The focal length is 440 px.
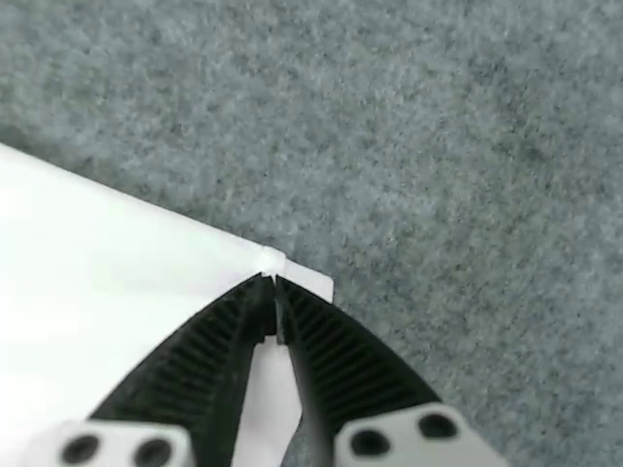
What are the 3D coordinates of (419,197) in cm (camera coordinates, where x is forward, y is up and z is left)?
(14.5, 1.0, -3.7)

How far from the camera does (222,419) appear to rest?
89 mm

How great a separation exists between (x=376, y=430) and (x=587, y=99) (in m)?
0.139

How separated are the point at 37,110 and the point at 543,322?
176mm

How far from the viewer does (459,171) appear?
0.481ft

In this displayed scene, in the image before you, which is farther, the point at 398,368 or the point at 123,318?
the point at 123,318

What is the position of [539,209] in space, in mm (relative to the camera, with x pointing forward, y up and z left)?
(153, 6, -80)

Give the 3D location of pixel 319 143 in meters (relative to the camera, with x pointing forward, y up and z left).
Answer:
(0.138, 0.027, -0.004)

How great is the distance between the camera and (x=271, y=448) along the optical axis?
0.136 m

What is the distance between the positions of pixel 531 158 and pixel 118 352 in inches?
5.69

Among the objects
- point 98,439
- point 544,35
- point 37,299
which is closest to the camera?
point 98,439

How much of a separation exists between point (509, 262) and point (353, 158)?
0.214 feet

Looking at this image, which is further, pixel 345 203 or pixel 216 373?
pixel 345 203

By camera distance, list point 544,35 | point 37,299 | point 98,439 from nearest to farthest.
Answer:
point 98,439
point 37,299
point 544,35

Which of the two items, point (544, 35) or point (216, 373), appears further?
point (544, 35)

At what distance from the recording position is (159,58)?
0.422ft

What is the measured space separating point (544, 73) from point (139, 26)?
0.427ft

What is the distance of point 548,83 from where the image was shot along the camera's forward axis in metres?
0.150

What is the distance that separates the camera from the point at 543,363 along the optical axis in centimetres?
15.9

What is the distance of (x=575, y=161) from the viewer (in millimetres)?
154

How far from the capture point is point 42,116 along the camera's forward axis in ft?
0.409

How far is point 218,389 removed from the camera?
8.9 centimetres

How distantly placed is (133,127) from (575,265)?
154mm
